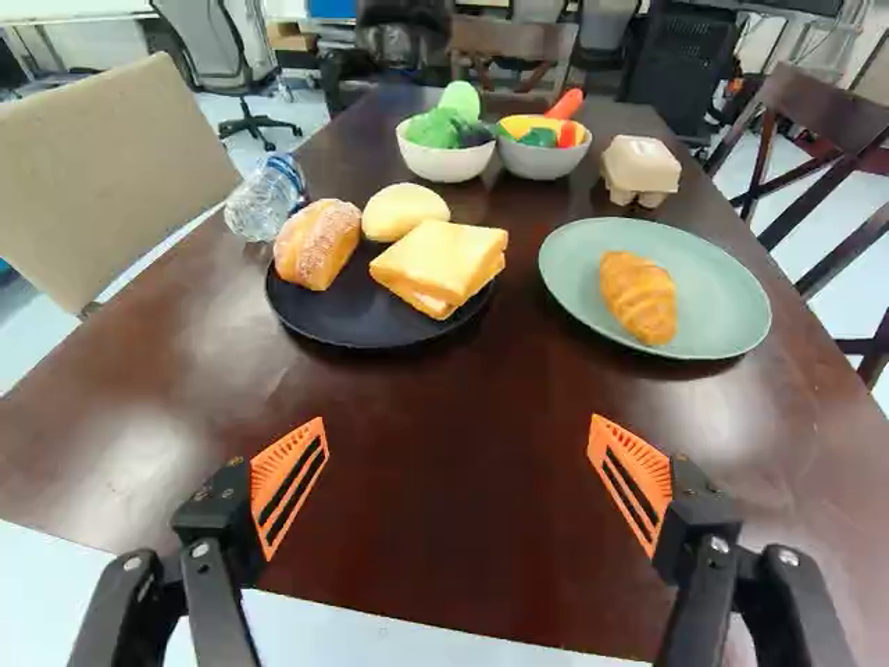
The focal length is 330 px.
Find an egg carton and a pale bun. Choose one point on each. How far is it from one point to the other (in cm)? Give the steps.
Egg carton: pixel (642, 171), depth ≈ 48.9 cm
Pale bun: pixel (404, 210), depth ≈ 39.9 cm
Offset across the image ≈ 35.2 cm
Depth offset = 48.9 − 39.9 = 9.0 cm
Straight-line distance = √(offset across the image² + depth offset²) = √(35.2² + 9.0²) = 36.3 cm
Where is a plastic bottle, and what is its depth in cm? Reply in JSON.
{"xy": [263, 199], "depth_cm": 39.1}
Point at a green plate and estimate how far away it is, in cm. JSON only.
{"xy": [571, 286], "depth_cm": 37.6}
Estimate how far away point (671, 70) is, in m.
2.28
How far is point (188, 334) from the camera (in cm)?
31.9
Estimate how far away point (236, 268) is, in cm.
38.6
